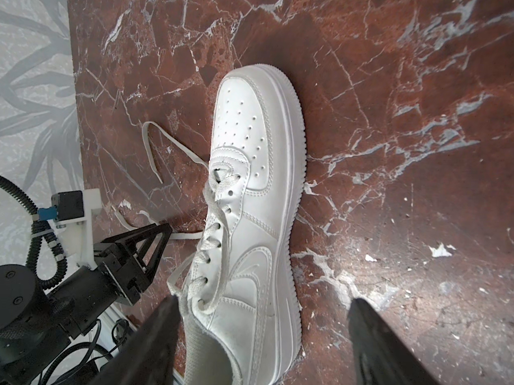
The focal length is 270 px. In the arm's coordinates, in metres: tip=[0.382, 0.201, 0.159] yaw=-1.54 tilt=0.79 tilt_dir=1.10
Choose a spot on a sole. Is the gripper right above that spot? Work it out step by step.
Sole: pixel (287, 305)
Where the gripper would land: (388, 205)
Offset right in the image ~ -0.078 m
Offset up in the image ~ -0.102 m
Image right, in the arm's axes = (cos(yaw), sin(yaw)) = (cos(-1.54), sin(-1.54)) = (0.031, -1.000)
Image up, in the arm's axes = (-sin(yaw), cos(yaw)) = (1.000, 0.031)
Move = offset right * image right + offset up * image up = -0.078 * (0.031, -1.000) + (-0.102) * (1.000, 0.031) = (-0.104, 0.075) m
Target = tip + move = (0.382, 0.201) + (-0.104, 0.075) = (0.278, 0.276) m
Distance to move = sqrt((-0.104)**2 + 0.075**2) = 0.128 m
Lined up (within 0.02 m)? 0.128 >= 0.02, so no
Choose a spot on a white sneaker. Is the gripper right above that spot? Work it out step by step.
White sneaker: pixel (238, 297)
Where the gripper would land: (388, 205)
Offset right in the image ~ -0.081 m
Offset up in the image ~ -0.065 m
Image right, in the arm's axes = (cos(yaw), sin(yaw)) = (cos(-1.54), sin(-1.54)) = (0.031, -1.000)
Image up, in the arm's axes = (-sin(yaw), cos(yaw)) = (1.000, 0.031)
Move = offset right * image right + offset up * image up = -0.081 * (0.031, -1.000) + (-0.065) * (1.000, 0.031) = (-0.068, 0.079) m
Target = tip + move = (0.382, 0.201) + (-0.068, 0.079) = (0.314, 0.280) m
Distance to move = sqrt((-0.068)**2 + 0.079**2) = 0.104 m
Lined up (within 0.02 m)? 0.104 >= 0.02, so no
